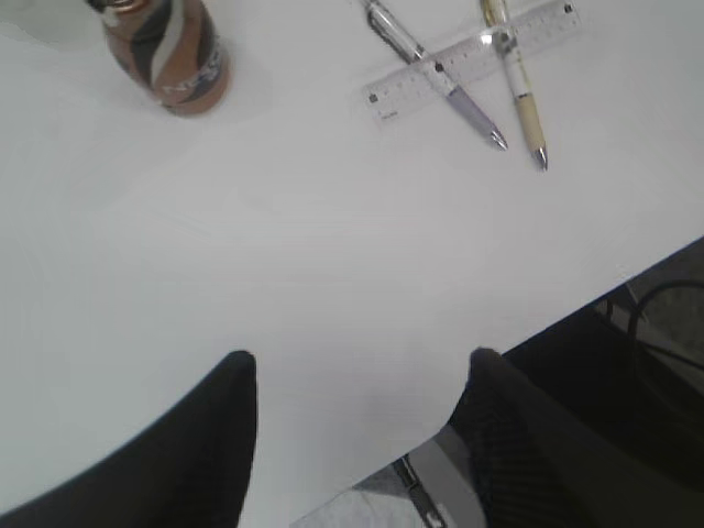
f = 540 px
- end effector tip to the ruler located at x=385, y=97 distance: 29 cm
